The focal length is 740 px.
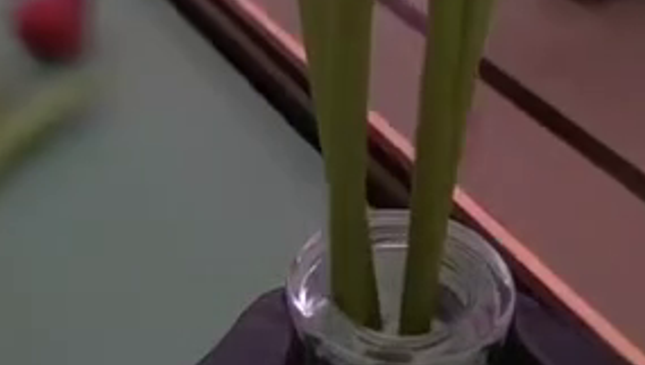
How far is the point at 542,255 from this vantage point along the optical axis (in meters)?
1.462

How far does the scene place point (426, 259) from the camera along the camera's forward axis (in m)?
0.097

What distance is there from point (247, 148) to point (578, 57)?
1810 millimetres

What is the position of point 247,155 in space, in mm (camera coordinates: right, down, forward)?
(-35, -13, 347)

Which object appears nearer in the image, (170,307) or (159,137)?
(170,307)

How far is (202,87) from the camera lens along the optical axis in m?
0.384

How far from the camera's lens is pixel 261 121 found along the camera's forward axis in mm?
364

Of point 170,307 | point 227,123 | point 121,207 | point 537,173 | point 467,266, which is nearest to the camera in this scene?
point 467,266

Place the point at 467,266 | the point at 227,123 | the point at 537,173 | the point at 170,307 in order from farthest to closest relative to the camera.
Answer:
1. the point at 537,173
2. the point at 227,123
3. the point at 170,307
4. the point at 467,266

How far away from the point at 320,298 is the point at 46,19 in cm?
31.7

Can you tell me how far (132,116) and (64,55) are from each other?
50mm

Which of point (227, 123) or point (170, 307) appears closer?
point (170, 307)

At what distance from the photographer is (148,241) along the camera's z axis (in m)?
0.306

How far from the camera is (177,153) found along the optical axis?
13.62 inches

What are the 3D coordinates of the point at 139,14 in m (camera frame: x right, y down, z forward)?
(-0.107, -0.098, 0.435)

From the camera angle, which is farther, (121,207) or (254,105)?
(254,105)

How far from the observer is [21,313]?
0.911ft

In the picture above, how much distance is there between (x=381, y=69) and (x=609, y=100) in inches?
22.70

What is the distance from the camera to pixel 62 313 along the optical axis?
0.278m

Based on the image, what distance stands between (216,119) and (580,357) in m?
0.298

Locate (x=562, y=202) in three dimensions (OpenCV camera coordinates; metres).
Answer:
(0.514, 0.044, 1.573)

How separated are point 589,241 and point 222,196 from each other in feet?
4.292

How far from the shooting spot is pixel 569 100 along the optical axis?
6.006 ft
